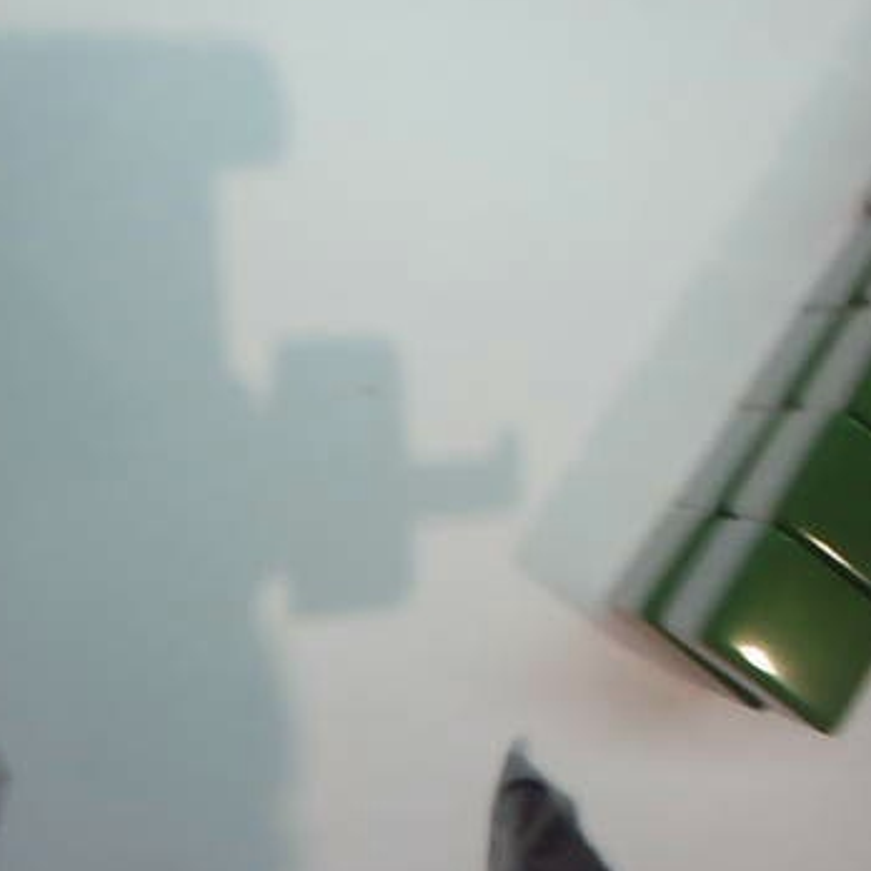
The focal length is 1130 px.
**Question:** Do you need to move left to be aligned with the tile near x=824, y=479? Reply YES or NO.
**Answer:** NO

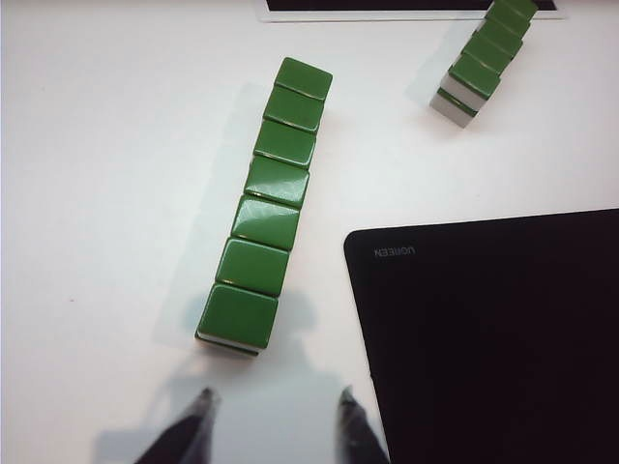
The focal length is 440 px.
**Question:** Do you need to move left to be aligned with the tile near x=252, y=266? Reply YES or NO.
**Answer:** YES

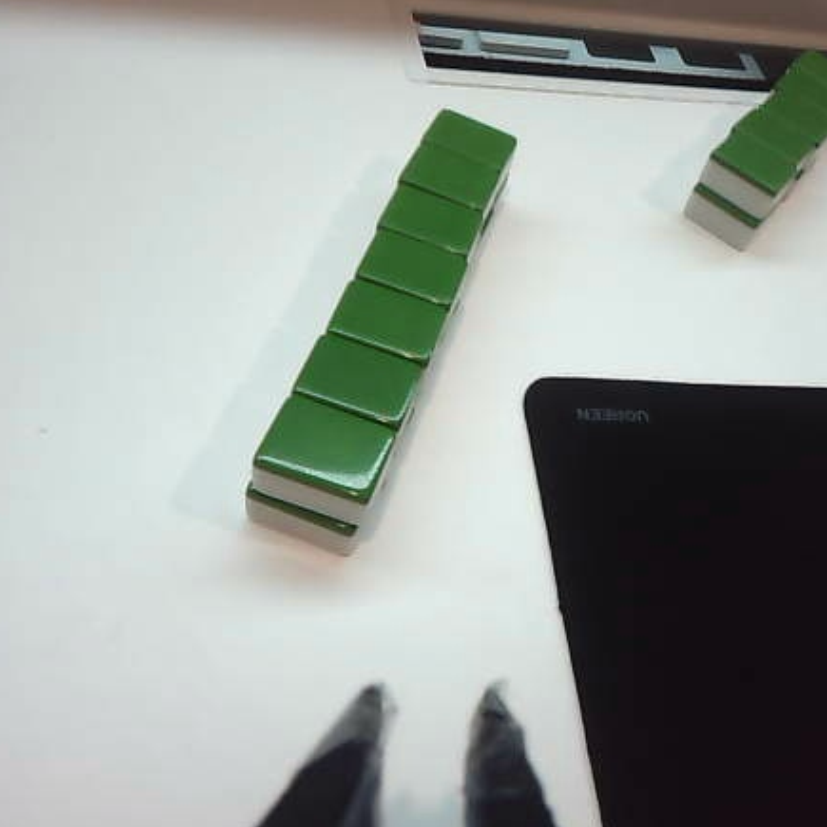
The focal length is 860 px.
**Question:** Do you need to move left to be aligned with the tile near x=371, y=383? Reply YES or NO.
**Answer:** YES

